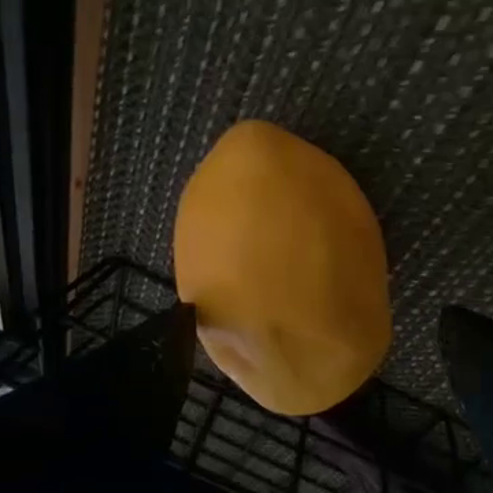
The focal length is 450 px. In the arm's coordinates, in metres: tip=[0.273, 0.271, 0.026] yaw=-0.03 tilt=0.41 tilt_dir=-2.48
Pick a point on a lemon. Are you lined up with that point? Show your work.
Lemon: pixel (284, 267)
Where the gripper would land: (327, 327)
Offset right in the picture ≈ -0.011 m
Offset up in the picture ≈ 0.015 m
Picture right, in the arm's axes = (cos(yaw), sin(yaw)) = (cos(-0.03), sin(-0.03)) = (1.000, -0.030)
Picture up, in the arm's axes = (-sin(yaw), cos(yaw)) = (0.030, 1.000)
Move = offset right * picture right + offset up * picture up = -0.011 * (1.000, -0.030) + 0.015 * (0.030, 1.000) = (-0.011, 0.015) m
Goal = tip + move = (0.273, 0.271) + (-0.011, 0.015) = (0.262, 0.286) m
Distance to move = sqrt((-0.011)^2 + 0.015^2) = 0.019 m
Lined up (within 0.02 m)? 0.019 < 0.02, so yes
